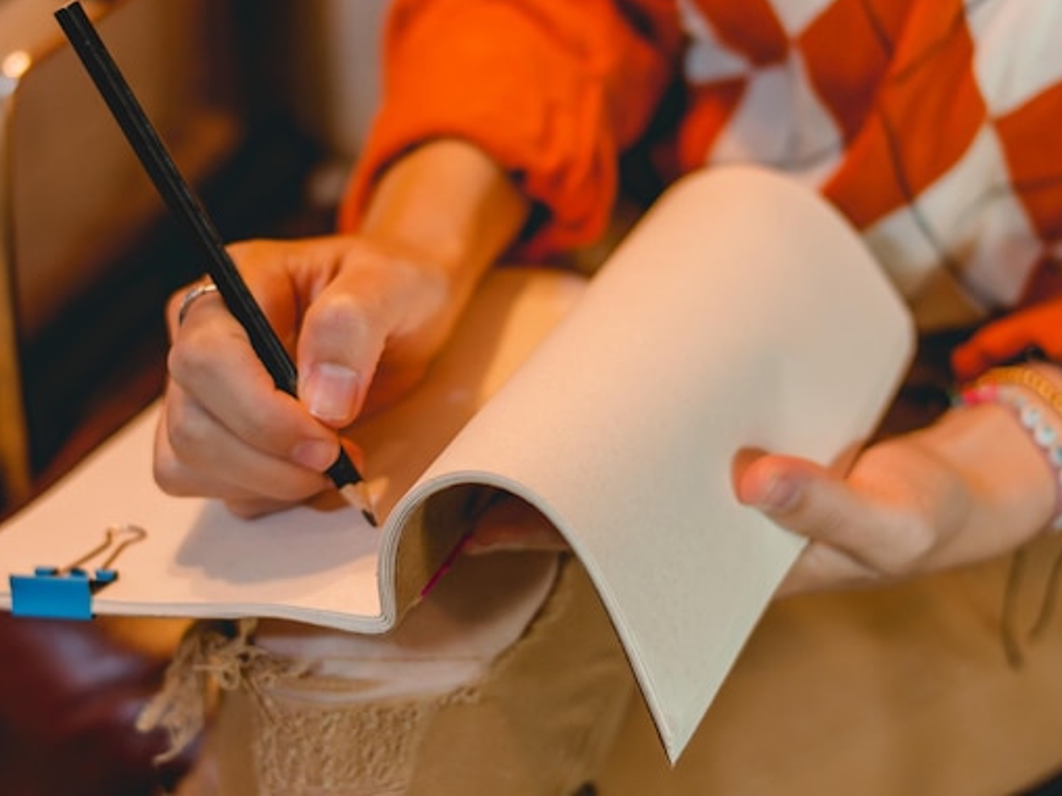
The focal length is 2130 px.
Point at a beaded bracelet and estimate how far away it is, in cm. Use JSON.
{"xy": [1048, 435], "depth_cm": 68.8}
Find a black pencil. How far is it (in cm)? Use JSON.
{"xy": [195, 222], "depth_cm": 57.4}
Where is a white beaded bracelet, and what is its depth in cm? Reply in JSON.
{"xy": [1044, 443], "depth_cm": 68.8}
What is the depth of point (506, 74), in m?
0.758
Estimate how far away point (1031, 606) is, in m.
0.736
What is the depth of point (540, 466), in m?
0.567
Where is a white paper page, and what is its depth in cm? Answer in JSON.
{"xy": [266, 546], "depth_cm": 62.7}
